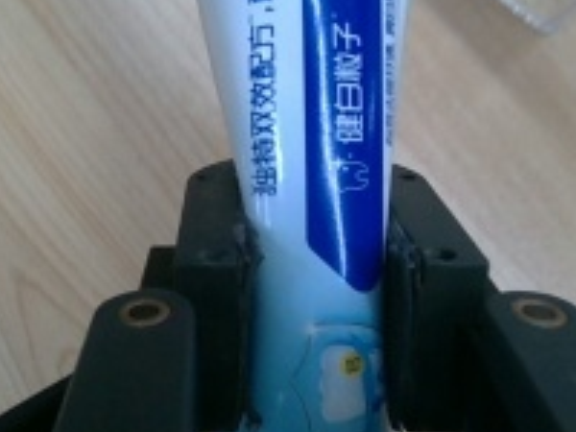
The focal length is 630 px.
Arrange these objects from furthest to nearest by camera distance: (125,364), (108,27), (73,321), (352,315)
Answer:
1. (108,27)
2. (73,321)
3. (352,315)
4. (125,364)

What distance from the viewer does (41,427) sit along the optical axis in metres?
0.066

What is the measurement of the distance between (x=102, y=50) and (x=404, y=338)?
0.180m

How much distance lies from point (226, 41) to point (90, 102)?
15.2 cm

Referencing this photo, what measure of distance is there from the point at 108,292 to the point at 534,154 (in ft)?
0.502

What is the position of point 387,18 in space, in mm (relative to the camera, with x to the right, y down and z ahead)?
(12, -25, 78)

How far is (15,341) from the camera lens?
200 millimetres

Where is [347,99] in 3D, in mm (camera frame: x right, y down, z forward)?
(7, -15, 79)

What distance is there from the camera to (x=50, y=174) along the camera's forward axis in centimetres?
21.2

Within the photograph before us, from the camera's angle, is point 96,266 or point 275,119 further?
point 96,266

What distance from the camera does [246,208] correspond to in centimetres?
8.5

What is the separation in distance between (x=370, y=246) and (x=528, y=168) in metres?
0.157

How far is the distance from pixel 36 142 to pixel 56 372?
0.079 m

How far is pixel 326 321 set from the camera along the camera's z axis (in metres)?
0.082

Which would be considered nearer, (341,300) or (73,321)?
(341,300)

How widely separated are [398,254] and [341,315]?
0.035 ft

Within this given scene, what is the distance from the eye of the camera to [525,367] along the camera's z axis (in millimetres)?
65

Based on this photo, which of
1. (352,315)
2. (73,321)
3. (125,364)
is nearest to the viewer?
(125,364)

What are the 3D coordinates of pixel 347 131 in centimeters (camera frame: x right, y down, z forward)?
(0.7, -1.1, 7.9)

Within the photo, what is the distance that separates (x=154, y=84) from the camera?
220mm

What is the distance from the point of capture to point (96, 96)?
21.8cm

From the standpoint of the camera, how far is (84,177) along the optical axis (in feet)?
0.695

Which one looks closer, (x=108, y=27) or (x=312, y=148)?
(x=312, y=148)
